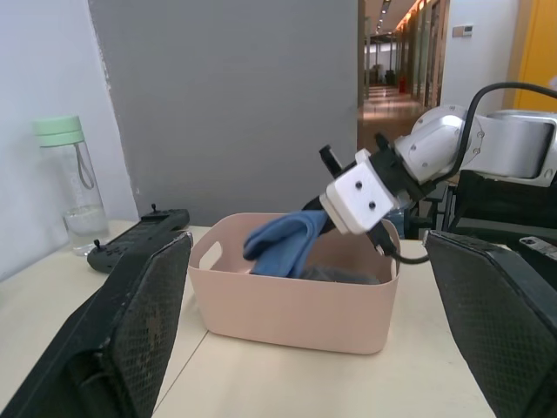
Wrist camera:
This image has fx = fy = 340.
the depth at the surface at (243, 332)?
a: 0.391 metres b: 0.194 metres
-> a
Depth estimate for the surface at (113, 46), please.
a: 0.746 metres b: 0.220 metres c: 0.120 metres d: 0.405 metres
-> a
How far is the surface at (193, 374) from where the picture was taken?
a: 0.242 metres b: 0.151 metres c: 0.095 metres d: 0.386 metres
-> d
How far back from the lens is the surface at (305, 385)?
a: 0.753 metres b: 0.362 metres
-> b
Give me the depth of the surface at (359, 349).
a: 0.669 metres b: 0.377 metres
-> b
